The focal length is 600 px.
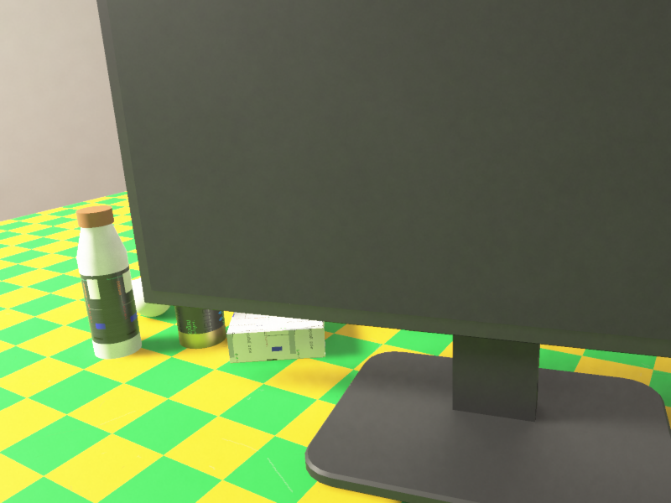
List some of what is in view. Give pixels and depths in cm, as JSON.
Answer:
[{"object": "box", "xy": [273, 338], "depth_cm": 52.3}, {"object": "bottle", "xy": [106, 285], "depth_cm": 53.0}]

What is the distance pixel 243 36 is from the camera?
1.262 feet

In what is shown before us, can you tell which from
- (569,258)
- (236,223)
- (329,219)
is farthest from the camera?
(236,223)

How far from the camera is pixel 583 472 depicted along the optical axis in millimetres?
351

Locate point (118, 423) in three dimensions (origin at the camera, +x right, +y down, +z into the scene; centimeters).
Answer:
(-16.0, 12.8, 44.6)

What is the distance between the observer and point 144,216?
1.495 ft

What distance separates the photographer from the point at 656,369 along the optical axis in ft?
1.572

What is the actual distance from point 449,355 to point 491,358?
122mm

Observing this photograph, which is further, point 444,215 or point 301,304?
point 301,304

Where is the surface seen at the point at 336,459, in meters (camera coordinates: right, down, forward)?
(0.001, 0.130, 0.375)

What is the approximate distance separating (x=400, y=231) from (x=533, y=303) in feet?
0.303

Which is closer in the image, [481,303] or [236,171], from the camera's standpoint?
[481,303]

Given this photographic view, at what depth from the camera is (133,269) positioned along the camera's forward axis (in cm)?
80.3

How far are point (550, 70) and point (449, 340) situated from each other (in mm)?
285

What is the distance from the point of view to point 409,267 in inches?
15.38

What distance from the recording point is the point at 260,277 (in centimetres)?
43.5

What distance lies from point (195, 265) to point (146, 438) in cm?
12.8

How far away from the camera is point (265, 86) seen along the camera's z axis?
39.0 cm
